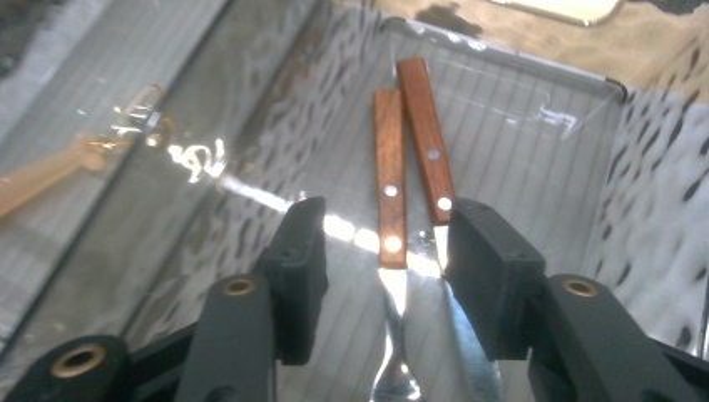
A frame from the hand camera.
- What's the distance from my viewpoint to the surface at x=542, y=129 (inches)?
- 7.9 in
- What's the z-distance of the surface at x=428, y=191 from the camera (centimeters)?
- 18.3 cm
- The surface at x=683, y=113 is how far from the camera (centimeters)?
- 14.5 cm
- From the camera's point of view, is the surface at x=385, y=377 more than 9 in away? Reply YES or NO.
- NO
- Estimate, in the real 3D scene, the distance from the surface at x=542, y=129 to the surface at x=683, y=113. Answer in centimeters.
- 6.3 cm
